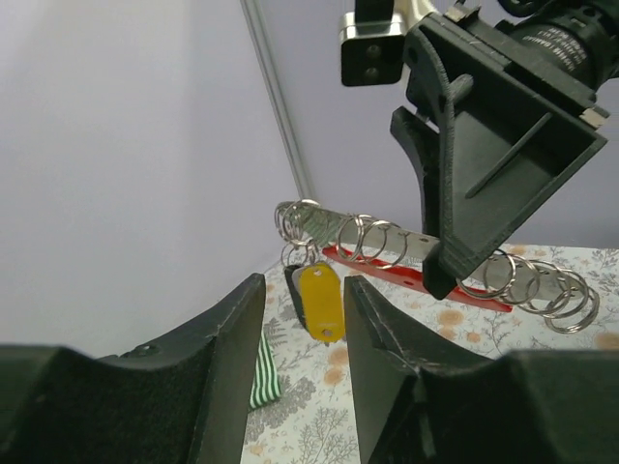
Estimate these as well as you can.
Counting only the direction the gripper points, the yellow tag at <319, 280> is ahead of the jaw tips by 3 centimeters.
